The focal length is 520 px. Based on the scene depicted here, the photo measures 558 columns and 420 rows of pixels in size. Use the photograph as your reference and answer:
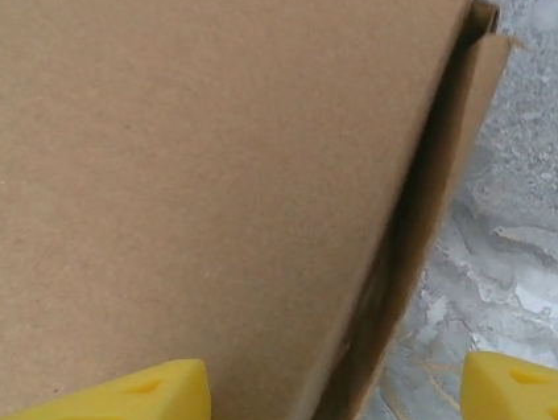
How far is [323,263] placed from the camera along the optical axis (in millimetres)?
110

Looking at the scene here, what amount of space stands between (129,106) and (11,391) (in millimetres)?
68

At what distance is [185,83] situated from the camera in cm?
12.6

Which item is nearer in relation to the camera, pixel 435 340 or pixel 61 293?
pixel 61 293

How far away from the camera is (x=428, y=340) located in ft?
0.562

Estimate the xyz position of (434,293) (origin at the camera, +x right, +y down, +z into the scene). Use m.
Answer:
(0.053, 0.028, 0.171)

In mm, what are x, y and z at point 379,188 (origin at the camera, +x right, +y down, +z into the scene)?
(22, -5, 112)

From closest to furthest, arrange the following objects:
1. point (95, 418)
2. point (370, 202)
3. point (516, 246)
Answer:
point (95, 418) → point (370, 202) → point (516, 246)

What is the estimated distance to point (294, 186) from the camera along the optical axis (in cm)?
11.5

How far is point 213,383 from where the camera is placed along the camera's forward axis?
0.354 feet

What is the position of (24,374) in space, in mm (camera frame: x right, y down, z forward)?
(-54, 35, 117)

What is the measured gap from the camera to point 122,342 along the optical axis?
11.4 cm

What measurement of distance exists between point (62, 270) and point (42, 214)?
15 millimetres

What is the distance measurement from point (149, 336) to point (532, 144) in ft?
0.426

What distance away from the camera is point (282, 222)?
113mm

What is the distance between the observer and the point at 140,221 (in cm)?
12.0

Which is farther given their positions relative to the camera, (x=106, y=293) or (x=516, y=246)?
(x=516, y=246)

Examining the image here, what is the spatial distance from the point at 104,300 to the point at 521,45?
14.6cm

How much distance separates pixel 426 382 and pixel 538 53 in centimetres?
11.6

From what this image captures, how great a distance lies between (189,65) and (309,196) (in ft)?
0.148

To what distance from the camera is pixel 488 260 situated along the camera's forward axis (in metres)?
0.166

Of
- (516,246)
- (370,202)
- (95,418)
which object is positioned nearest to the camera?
(95,418)
